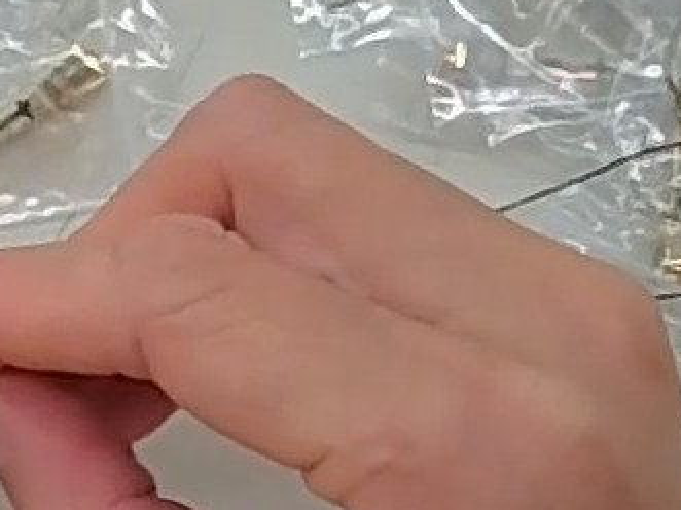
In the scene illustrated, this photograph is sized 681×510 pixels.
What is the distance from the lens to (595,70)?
0.870 feet

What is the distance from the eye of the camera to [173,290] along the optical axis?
0.443 ft

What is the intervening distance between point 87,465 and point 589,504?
0.061 m

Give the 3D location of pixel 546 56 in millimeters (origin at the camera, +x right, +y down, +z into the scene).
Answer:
(43, -42, 262)

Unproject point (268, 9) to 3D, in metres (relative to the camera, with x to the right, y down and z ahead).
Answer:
(-0.015, -0.053, 0.268)

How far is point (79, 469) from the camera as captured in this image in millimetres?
152

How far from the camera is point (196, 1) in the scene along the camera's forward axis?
265 mm

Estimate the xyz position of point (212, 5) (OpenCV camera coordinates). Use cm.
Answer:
(-2.7, -5.4, 26.6)

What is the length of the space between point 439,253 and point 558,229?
0.374ft

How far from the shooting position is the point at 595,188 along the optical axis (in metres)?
0.257

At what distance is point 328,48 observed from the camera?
268mm

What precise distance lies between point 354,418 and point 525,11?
15.1 cm

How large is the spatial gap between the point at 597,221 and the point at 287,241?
4.84 inches

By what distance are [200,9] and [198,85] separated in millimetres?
16

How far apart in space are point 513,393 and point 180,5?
16.1 centimetres

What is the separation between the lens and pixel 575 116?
0.856 ft

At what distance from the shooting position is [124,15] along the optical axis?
261 mm

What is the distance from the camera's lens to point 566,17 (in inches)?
10.24
